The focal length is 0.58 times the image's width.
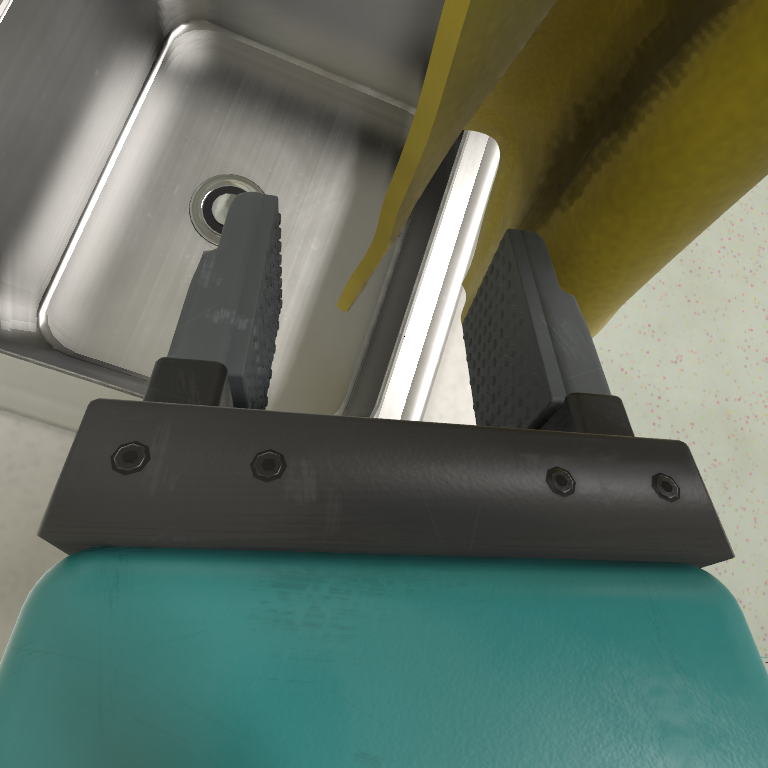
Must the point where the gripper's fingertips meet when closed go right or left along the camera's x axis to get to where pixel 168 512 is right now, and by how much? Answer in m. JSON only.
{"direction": "left", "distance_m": 0.027}

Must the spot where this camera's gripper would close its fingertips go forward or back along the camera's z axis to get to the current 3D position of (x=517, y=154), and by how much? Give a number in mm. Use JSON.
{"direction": "forward", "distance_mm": 81}

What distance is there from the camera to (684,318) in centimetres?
147.5

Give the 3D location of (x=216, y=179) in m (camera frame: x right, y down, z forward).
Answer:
(-0.196, -0.240, 0.537)

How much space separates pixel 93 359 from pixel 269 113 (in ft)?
1.167

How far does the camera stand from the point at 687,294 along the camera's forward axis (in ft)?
4.881

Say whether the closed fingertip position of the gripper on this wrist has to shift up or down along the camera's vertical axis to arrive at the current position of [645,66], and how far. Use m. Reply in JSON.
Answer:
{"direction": "up", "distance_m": 0.048}

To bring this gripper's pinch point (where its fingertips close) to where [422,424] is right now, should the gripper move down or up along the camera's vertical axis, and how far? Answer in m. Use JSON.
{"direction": "down", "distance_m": 0.038}

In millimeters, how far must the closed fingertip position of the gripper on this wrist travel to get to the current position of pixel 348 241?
452

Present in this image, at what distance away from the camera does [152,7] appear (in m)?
0.510

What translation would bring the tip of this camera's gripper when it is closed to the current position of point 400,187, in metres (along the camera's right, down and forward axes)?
(0.004, -0.012, -0.024)

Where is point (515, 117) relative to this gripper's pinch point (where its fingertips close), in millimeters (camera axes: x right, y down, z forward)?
(56, -81, 67)

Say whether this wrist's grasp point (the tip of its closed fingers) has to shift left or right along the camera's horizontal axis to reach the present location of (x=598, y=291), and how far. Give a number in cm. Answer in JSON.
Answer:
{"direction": "right", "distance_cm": 6.2}

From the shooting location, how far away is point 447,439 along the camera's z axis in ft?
0.230

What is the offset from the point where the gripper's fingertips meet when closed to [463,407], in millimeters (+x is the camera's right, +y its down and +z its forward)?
(65, 51, 246)

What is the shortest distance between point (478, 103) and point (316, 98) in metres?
0.564

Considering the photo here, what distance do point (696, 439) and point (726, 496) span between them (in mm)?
196

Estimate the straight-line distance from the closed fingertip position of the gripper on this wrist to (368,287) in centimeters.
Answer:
43.2

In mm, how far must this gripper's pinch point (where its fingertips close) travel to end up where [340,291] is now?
428

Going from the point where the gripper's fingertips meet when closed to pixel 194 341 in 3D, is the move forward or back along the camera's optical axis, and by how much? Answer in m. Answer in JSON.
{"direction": "back", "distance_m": 0.048}
